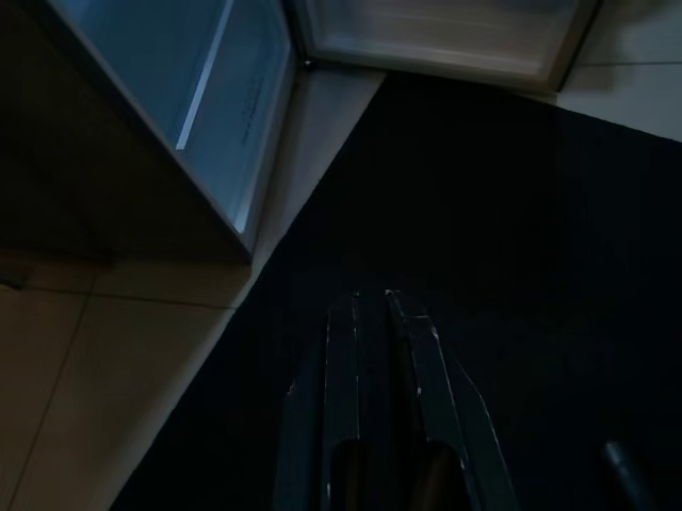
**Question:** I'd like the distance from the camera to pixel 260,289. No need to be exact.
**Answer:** 0.79 m

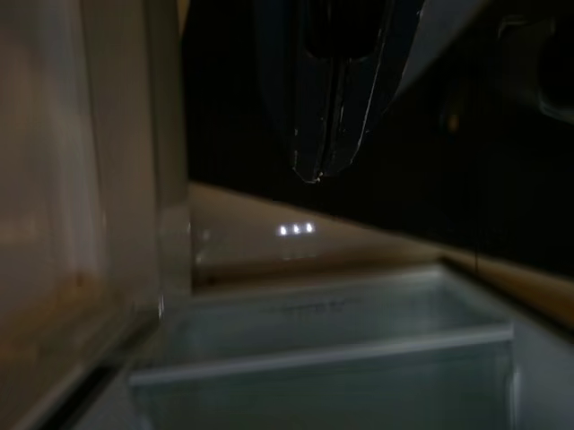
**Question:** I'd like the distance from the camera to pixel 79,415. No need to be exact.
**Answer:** 0.31 m

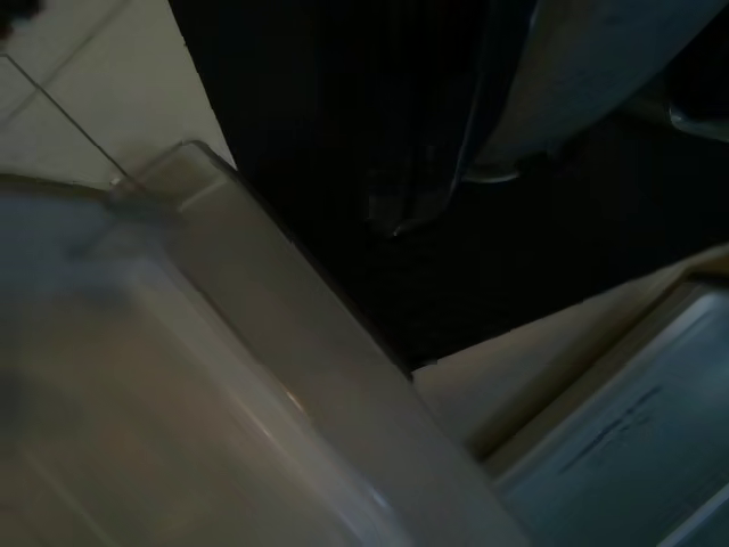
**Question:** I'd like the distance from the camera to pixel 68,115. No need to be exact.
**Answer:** 0.64 m

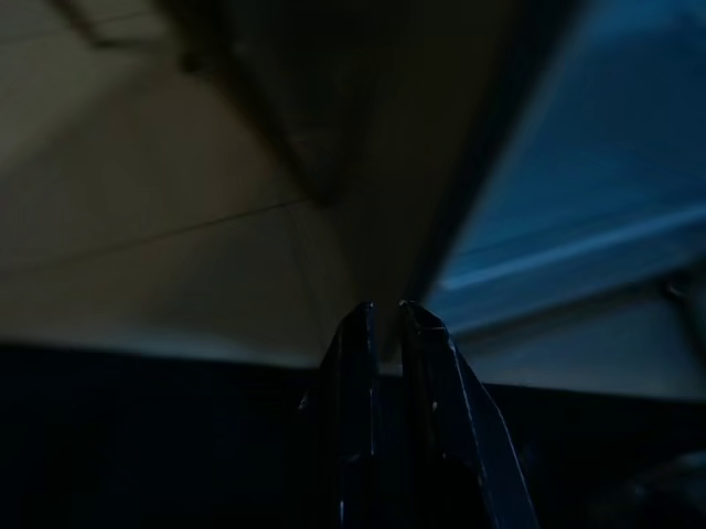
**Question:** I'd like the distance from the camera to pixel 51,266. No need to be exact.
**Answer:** 0.80 m

